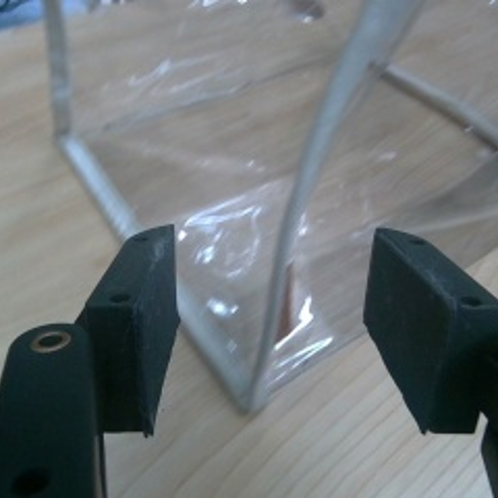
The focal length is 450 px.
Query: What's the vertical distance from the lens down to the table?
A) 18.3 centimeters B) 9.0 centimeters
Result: A
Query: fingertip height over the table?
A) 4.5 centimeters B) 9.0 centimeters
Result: B
